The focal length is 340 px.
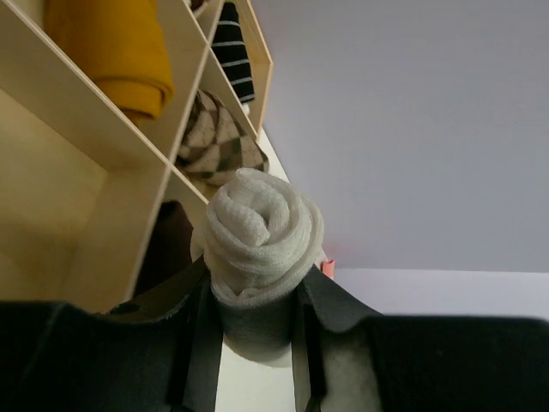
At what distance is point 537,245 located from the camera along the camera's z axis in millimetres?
709

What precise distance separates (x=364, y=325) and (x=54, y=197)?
0.632 ft

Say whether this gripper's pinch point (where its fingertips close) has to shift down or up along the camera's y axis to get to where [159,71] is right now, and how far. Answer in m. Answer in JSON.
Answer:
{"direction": "up", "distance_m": 0.091}

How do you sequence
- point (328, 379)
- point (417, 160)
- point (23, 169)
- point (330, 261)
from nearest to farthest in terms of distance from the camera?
point (328, 379) < point (23, 169) < point (417, 160) < point (330, 261)

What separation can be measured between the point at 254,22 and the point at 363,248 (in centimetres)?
64.3

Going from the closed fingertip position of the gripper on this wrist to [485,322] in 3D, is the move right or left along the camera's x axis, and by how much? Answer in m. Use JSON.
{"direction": "right", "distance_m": 0.027}

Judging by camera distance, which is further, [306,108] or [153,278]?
[306,108]

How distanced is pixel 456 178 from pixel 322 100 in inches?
10.68

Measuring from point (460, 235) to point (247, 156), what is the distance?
0.621 metres

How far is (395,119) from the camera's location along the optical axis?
0.446 m

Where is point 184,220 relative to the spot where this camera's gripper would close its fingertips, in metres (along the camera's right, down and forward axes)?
(-0.049, -0.010, 0.058)

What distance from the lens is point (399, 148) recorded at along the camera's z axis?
19.50 inches

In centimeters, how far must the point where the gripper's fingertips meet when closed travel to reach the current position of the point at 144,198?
8.2

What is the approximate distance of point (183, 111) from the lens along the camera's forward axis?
0.218 m

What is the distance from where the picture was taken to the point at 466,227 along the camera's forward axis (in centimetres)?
68.0

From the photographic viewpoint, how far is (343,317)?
0.070 metres

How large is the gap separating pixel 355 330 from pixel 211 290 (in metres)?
0.065

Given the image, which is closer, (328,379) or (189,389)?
(328,379)

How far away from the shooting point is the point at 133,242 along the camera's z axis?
0.179 m

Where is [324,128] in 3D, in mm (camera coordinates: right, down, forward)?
(74, -115, 482)

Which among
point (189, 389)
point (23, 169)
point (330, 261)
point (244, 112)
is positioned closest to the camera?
point (189, 389)

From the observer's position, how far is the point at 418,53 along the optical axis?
35.6cm

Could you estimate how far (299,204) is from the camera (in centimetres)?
10.2

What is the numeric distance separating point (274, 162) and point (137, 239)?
374 millimetres

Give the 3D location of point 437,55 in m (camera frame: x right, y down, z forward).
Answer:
(0.174, -0.163, 0.354)

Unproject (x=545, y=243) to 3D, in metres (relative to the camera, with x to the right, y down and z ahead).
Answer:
(0.567, 0.073, 0.692)
